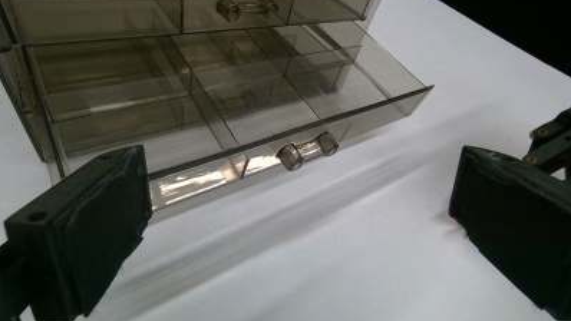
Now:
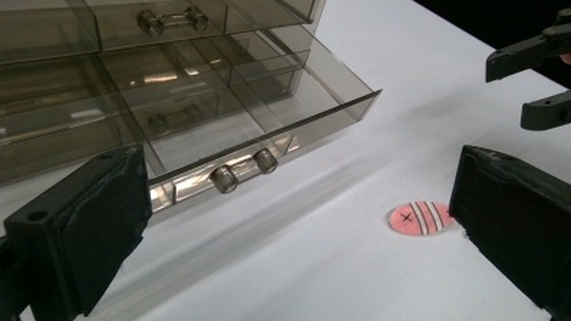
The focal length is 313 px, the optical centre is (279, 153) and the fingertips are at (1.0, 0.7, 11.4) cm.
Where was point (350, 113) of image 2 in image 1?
[398, 108]
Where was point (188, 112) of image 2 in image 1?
[245, 98]
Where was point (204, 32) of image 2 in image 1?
[271, 21]
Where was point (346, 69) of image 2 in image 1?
[398, 64]
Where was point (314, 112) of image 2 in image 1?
[366, 103]
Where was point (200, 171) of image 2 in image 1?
[271, 146]
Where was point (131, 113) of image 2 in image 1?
[204, 93]
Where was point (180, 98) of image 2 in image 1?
[241, 83]
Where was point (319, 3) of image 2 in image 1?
[374, 1]
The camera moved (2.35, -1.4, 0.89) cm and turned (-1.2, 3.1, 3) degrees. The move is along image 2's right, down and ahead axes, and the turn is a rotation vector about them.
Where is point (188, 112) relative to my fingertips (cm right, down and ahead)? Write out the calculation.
In image 1: (245, 98)
Lens distortion: small
With the camera's turn undone = (245, 98) rotated by (1.2, -3.1, -3) degrees = (225, 93)
Shift in x = 225 - 188 = 37 px
Pixels from centre = 225 - 279 = -54 px
Depth = (focal length * move right - pixels from centre * move ahead) / shift = (313 * 2.35 - (-54) * 0.89) / 37 = (735.55 - (-48.06)) / 37 = 783.61 / 37 = 21.2 cm
Right of the camera = (x - centre x) * depth / focal length = (188 - 279) * 21.2 / 313 = -6.2 cm
Down from the camera = (y - centre y) * depth / focal length = (112 - 153) * 21.2 / 313 = -2.8 cm
From the fingertips = (right, down, depth) - fingertips = (-6.2, -2.8, 21.2) - (1.0, 0.7, 11.4) = (-7.2, -3.5, 9.8) cm
Would closing now pinch that exact spot? no
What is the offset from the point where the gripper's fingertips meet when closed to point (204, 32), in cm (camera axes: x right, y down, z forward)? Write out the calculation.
In image 1: (271, 21)
Lens distortion: small
With the camera's turn undone = (271, 21) rotated by (1.2, -3.1, -3) degrees = (247, 14)
Shift in x = 247 - 204 = 43 px
Pixels from centre = 247 - 279 = -32 px
Depth = (focal length * move right - pixels from centre * move ahead) / shift = (313 * 2.35 - (-32) * 0.89) / 43 = (735.55 - (-28.48)) / 43 = 764.03 / 43 = 17.8 cm
Right of the camera = (x - centre x) * depth / focal length = (204 - 279) * 17.8 / 313 = -4.3 cm
Down from the camera = (y - centre y) * depth / focal length = (32 - 153) * 17.8 / 313 = -6.9 cm
From the fingertips = (right, down, depth) - fingertips = (-4.3, -6.9, 17.8) - (1.0, 0.7, 11.4) = (-5.3, -7.6, 6.4) cm
Would closing now pinch that exact spot? no
